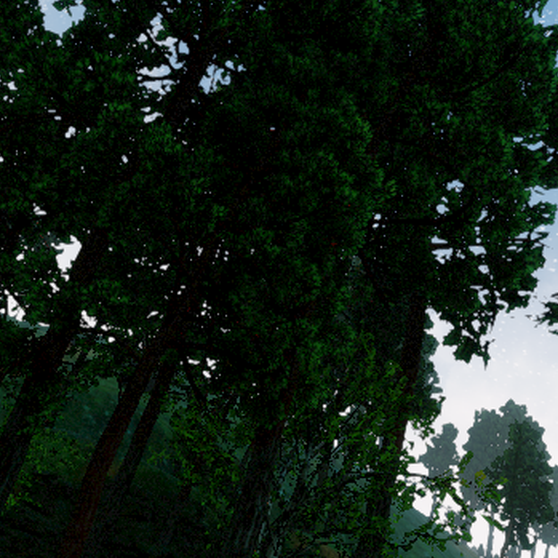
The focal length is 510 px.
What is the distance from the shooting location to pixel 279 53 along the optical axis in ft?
51.4

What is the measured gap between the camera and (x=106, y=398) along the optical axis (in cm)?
6181

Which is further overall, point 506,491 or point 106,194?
point 506,491

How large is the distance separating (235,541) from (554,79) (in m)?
22.1

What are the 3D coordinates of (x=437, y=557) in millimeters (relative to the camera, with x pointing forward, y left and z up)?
(82559, -21942, -39602)

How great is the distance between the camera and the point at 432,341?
243 feet

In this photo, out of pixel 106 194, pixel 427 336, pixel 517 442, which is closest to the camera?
pixel 106 194

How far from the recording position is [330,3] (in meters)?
16.1

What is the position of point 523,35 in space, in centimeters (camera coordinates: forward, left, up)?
(2008, -910, 937)

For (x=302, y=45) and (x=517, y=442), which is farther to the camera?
(x=517, y=442)

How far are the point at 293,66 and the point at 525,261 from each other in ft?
41.5

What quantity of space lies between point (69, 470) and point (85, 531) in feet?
86.1

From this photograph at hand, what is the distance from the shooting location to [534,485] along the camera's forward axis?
77718 millimetres

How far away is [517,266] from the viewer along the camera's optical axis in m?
21.9

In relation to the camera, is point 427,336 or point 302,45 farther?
point 427,336

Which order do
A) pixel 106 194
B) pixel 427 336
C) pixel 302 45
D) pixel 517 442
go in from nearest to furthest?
pixel 106 194 < pixel 302 45 < pixel 427 336 < pixel 517 442

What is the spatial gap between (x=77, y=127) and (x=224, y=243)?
370 inches

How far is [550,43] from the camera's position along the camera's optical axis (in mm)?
23142

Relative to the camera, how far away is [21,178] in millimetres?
12901

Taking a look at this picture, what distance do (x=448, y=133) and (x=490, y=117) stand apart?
373 centimetres

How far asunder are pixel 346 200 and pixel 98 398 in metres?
56.2

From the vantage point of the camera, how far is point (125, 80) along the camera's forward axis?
13.4 m

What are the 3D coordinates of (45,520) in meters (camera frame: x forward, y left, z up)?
(29.22, 13.58, -13.70)
